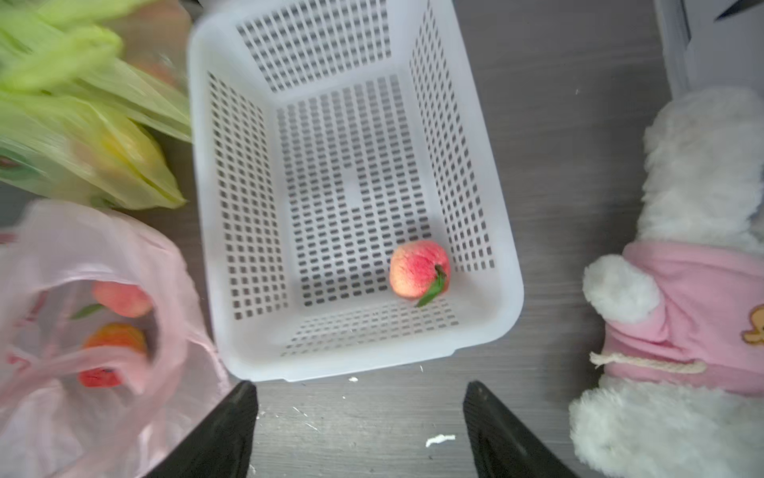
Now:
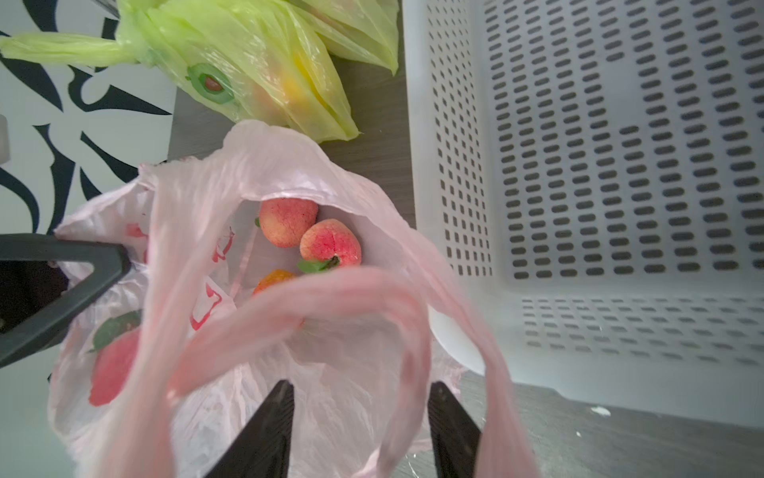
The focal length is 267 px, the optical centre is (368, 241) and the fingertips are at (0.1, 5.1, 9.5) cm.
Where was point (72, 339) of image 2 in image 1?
out of view
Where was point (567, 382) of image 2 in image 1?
[293, 373]
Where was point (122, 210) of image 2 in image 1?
out of view
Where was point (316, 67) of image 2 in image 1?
[130, 152]
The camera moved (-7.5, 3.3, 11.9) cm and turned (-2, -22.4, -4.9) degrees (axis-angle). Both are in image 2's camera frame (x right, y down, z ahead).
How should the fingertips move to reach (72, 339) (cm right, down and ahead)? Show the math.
Same point in image 1: out of view, so can't triangulate
Depth ≈ 14.5 cm
Right of the camera ≈ -16.1 cm
Down from the camera ≈ 5.0 cm
From the fingertips = (right, down, depth) - fingertips = (-16.1, 5.0, 14.5) - (0.1, 5.1, 9.5) = (-16.2, -0.1, 5.0) cm
Would closing now pinch that exact spot? no
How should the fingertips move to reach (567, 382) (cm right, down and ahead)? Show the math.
Same point in image 1: (293, 373)
Lens distortion: small
With the camera's turn undone = (293, 373) rotated by (2, 22.4, 4.9) degrees = (390, 355)
Disparity in x = 390 - 567 = -177 px
Pixels from centre = 390 - 368 = 22 px
Depth = (focal length * move right - pixels from centre * move ahead) / disparity = (267 * (-7.5) - 22 * 11.9) / (-177) = (-2002.5 - 261.8) / (-177) = -2264.3 / (-177) = 12.8 cm
Right of the camera ≈ 9.6 cm
Down from the camera ≈ 6.3 cm
From the fingertips = (right, down, depth) - fingertips = (9.6, 6.3, 12.8) - (0.1, 5.1, 9.5) = (9.5, 1.2, 3.3) cm
Would closing now pinch that exact spot? no
